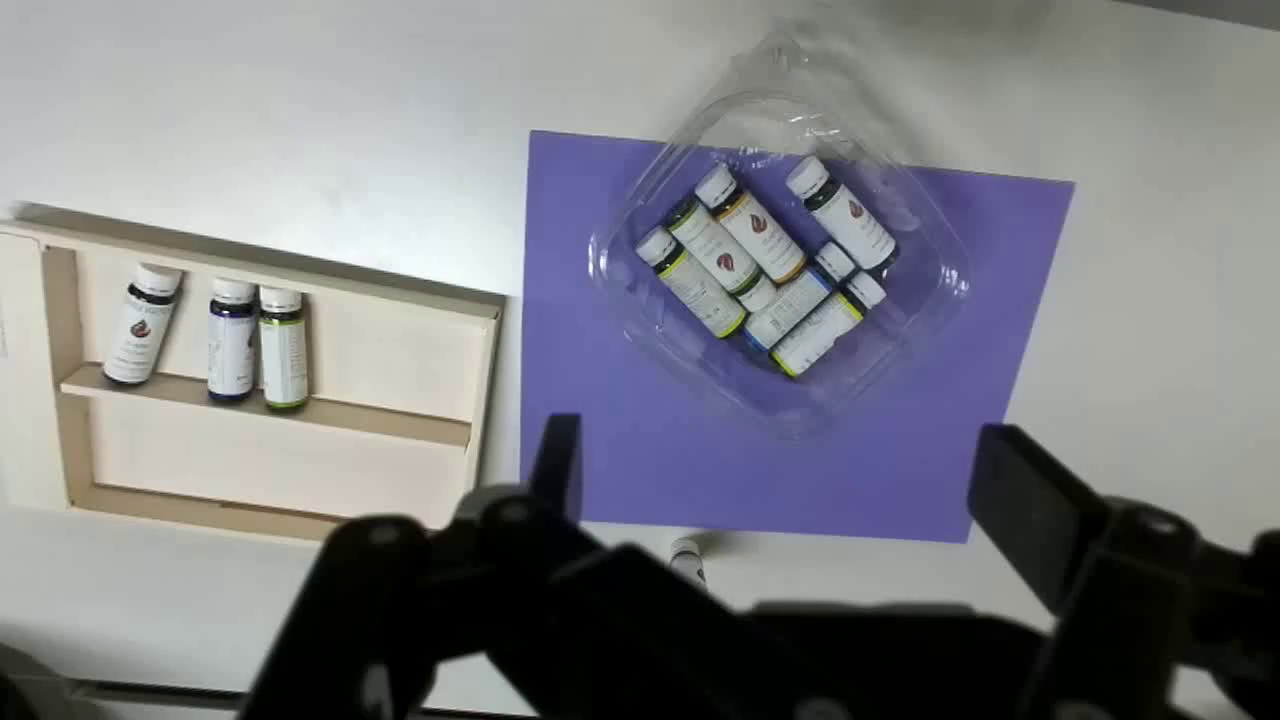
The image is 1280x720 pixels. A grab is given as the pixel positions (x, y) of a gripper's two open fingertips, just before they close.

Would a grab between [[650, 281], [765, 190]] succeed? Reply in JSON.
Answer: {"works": true}

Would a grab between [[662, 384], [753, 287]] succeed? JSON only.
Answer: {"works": false, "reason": "finger_hits_object"}

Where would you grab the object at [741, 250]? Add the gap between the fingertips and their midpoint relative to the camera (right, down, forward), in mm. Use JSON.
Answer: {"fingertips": [[690, 328], [799, 226]], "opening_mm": 90, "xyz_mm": [61, -53, 450]}

